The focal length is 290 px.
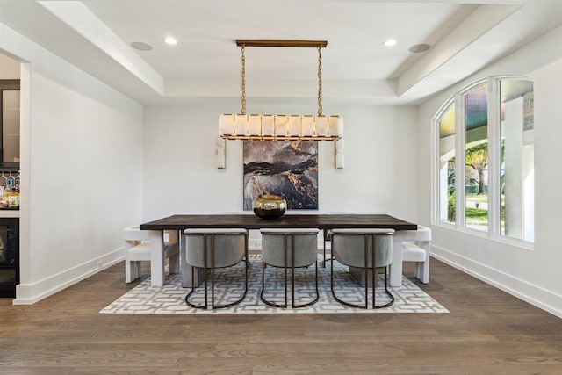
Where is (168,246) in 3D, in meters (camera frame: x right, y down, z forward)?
(-1.42, 0.74, 3.60)

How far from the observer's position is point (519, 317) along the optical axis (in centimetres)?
257

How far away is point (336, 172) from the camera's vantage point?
5312mm

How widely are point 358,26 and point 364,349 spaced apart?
3089mm

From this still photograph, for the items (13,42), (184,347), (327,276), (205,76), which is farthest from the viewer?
(205,76)

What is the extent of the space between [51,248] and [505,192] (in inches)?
209

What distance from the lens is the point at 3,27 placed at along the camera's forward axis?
8.46 feet

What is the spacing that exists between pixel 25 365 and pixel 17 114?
106 inches

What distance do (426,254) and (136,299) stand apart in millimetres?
3292

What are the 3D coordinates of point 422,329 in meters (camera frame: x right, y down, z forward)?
(1.17, 1.17, 2.35)

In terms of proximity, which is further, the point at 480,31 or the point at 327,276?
the point at 327,276

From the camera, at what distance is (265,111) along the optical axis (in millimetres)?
5203

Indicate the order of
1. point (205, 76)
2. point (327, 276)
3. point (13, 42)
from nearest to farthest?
point (13, 42) < point (327, 276) < point (205, 76)

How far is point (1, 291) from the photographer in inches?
118

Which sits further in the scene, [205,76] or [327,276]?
[205,76]

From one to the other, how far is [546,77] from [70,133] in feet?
17.2

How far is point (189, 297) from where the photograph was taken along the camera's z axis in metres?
3.04

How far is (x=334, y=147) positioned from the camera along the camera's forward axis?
5281 millimetres

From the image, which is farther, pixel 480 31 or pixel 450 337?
pixel 480 31

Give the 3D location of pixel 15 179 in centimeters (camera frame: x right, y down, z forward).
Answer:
(-309, -9, 331)

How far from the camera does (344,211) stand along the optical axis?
5309 millimetres

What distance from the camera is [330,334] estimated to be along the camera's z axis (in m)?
2.29

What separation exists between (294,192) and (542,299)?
3.51m
